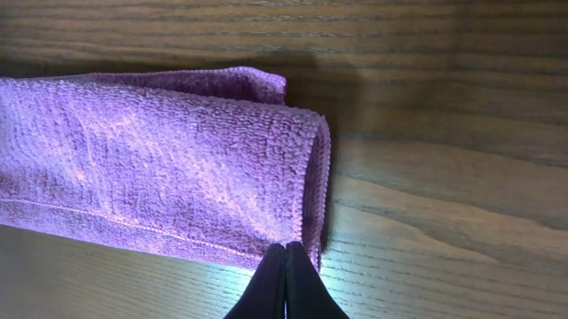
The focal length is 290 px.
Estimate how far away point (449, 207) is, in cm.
13.0
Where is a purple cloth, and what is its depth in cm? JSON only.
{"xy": [164, 163], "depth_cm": 14.7}
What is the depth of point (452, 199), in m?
0.129
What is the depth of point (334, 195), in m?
0.145
